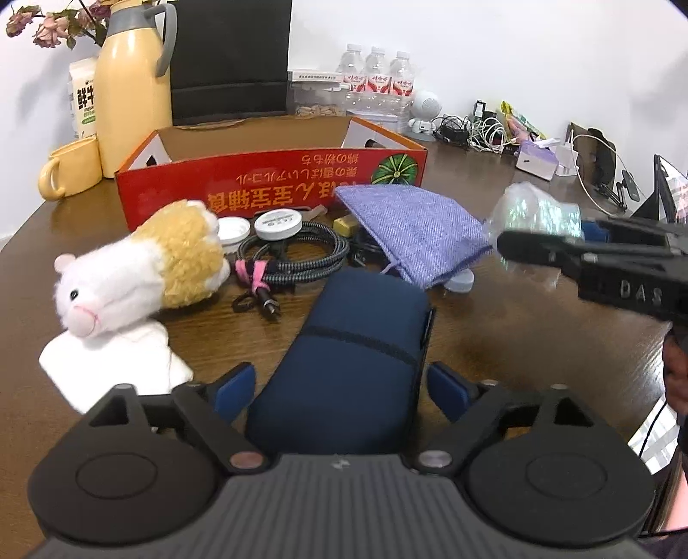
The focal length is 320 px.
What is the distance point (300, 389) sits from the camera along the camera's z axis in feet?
0.435

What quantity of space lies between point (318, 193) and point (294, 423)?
250 millimetres

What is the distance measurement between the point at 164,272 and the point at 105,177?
440mm

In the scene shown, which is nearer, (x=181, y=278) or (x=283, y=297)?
(x=181, y=278)

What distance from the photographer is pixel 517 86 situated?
766mm

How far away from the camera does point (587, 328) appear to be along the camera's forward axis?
0.224 metres

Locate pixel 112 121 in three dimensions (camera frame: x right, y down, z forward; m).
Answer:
(-0.357, -0.258, 0.354)

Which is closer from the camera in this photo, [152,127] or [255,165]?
[255,165]

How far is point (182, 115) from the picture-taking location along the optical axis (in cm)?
50.9

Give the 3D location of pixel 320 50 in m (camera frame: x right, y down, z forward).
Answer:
(-0.051, -0.554, 0.601)

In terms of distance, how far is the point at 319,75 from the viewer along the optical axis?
508mm

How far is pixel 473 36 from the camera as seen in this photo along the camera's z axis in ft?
2.100

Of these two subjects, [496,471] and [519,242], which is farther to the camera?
[519,242]

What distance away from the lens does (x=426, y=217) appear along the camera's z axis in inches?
10.48

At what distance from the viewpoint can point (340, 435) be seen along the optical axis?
11.7 centimetres

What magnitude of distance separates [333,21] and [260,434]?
2.655ft

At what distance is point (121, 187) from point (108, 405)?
24.5cm

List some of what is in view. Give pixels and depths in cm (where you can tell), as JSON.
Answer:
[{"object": "coiled braided cable", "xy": [288, 257]}, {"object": "purple fabric pouch", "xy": [412, 232], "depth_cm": 25.5}, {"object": "red cardboard box", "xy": [275, 189], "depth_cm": 29.9}, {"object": "navy zip pouch", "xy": [356, 344], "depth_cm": 15.7}, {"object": "white cloth", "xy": [112, 366], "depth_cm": 14.7}]
